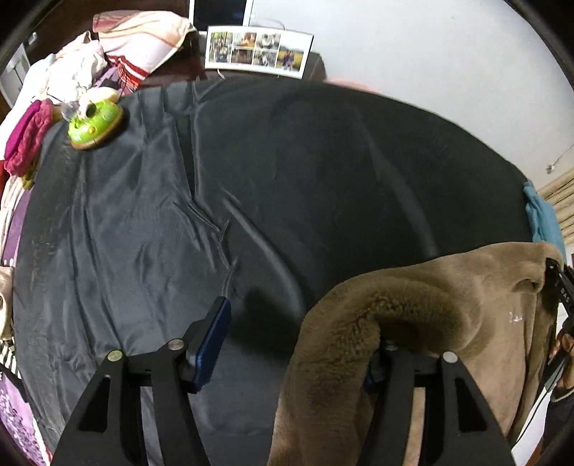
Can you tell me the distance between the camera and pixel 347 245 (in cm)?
17.1

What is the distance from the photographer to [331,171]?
0.188 m

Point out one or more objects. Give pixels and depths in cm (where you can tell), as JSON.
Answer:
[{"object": "brown fleece garment", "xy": [413, 323]}, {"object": "black sheet", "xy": [251, 186], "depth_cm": 17.3}, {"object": "teal cloth", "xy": [544, 219]}, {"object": "green toy", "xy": [95, 125]}]

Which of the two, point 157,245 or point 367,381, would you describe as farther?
point 157,245

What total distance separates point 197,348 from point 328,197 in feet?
0.496

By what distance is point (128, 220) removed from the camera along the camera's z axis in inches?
5.96

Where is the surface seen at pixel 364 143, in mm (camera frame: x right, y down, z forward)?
(89, -106, 206)

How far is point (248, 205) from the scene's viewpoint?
16.8 centimetres

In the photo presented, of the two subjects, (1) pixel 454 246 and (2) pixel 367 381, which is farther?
(1) pixel 454 246

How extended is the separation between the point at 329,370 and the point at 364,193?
0.161 m

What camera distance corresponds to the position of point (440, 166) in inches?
8.79

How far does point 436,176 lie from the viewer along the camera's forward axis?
214mm

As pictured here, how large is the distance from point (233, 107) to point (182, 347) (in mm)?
221

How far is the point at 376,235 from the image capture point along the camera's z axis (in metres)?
0.177

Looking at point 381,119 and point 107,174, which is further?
point 381,119

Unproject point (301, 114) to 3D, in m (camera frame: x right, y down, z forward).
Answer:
(0.022, -0.136, 0.204)

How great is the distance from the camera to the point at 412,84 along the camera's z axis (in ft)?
1.823

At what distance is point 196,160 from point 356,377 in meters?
0.193
